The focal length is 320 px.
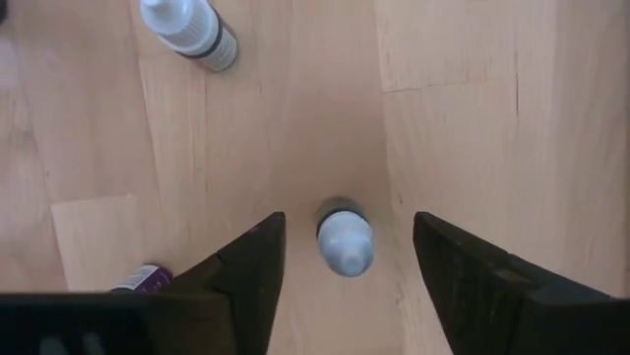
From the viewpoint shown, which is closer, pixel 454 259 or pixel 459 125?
pixel 454 259

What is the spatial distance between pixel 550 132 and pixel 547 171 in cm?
1.5

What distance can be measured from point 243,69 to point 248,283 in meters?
0.083

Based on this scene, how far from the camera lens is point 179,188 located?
130mm

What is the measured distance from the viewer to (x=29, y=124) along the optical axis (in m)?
0.127

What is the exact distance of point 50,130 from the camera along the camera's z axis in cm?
12.7

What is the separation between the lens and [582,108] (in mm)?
125

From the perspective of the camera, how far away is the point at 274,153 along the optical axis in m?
0.128

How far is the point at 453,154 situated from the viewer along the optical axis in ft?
0.417

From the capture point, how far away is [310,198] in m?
0.130

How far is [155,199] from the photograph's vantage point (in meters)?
0.131

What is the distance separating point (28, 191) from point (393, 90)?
15.5 centimetres

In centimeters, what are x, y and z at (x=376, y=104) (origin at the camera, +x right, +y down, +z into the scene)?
(2.4, -2.9, 12.5)

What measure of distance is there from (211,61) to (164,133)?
0.123ft

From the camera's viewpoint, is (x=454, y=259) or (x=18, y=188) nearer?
(x=454, y=259)

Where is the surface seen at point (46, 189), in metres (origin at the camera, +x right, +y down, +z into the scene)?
(-0.111, 0.005, 0.130)

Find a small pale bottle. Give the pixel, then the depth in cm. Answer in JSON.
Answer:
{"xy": [344, 240], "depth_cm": 9.0}
